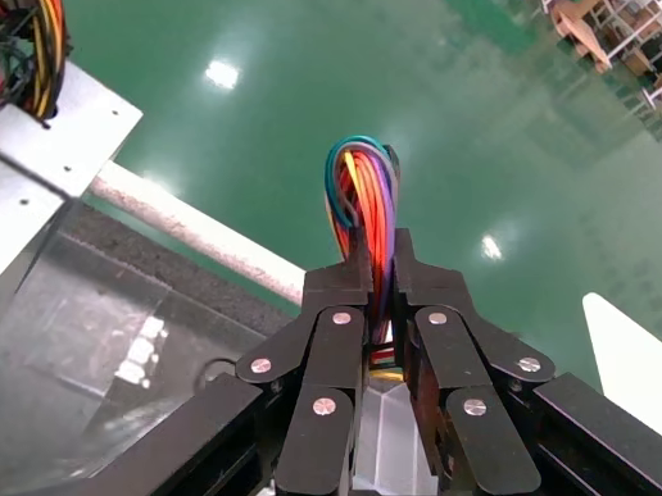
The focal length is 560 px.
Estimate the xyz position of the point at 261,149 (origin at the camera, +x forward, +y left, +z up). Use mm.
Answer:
(1936, 240, 341)

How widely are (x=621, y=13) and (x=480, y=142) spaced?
341.3 cm

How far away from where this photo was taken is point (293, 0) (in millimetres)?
2558

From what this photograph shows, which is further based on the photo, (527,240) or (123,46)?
(527,240)

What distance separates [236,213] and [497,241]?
129.5 centimetres

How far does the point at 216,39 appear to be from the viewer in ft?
6.892

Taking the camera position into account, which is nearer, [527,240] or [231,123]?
[231,123]

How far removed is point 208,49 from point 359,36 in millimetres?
961

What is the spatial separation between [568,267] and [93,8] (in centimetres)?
234.4

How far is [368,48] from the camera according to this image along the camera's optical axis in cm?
273.0

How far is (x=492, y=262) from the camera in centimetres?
238.6

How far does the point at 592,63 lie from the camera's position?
479.8cm

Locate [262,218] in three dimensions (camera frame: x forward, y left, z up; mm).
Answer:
(1779, 216, 93)

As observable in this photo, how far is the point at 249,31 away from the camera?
2.246 m

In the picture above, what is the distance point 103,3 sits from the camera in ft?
6.106

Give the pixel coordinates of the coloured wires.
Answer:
(366, 199)

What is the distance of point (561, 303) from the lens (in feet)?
8.359
